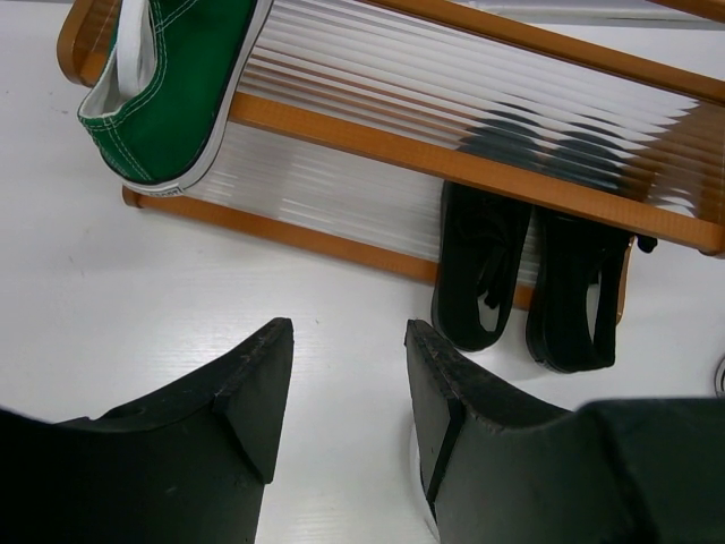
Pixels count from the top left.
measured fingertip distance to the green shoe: 0.177 m
